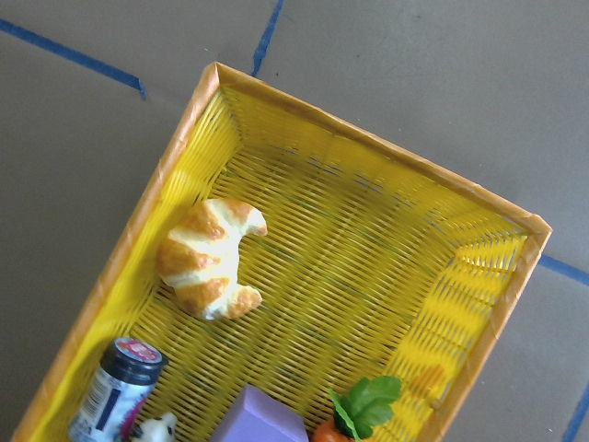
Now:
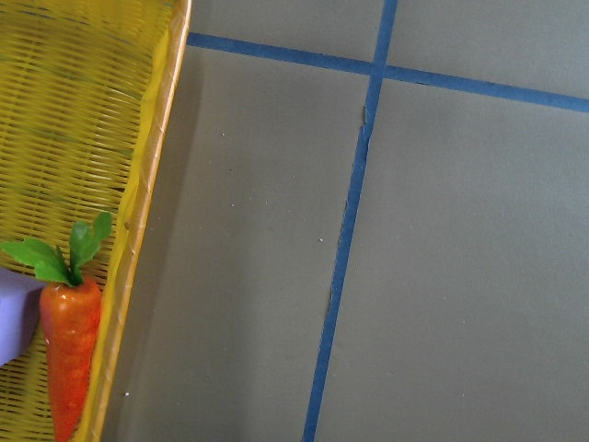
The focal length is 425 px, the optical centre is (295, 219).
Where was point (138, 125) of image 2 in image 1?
[424, 297]
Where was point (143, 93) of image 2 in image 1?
[438, 273]
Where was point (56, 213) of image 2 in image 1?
[329, 355]
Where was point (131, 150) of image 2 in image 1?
[411, 317]
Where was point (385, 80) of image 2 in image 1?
out of view
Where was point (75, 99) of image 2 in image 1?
[376, 263]
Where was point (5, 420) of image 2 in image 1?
out of view
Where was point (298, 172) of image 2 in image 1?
[546, 367]
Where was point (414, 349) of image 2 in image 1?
out of view
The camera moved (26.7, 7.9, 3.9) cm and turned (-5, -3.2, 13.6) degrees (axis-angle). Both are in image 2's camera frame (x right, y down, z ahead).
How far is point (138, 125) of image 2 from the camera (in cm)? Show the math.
Same point in image 1: (424, 297)
Lens distortion: small
Corrected for the turn = (424, 297) rotated by (5, 3.2, -13.6) degrees = (460, 225)
Disparity in x = 460 - 138 = 322 px
Pixels from centre = 460 - 295 = 165 px
Depth = (focal length * move right - pixels from centre * move ahead) / disparity = (425 * 26.7 - 165 * 3.9) / 322 = (11347.5 - 643.5) / 322 = 10704 / 322 = 33.2 cm
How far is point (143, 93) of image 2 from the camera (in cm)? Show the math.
Same point in image 1: (438, 273)
Lens distortion: small
Corrected for the turn = (438, 273) rotated by (5, 3.2, -13.6) degrees = (469, 198)
Disparity in x = 469 - 143 = 326 px
Pixels from centre = 469 - 295 = 174 px
Depth = (focal length * move right - pixels from centre * move ahead) / disparity = (425 * 26.7 - 174 * 3.9) / 326 = (11347.5 - 678.6) / 326 = 10668.9 / 326 = 32.7 cm
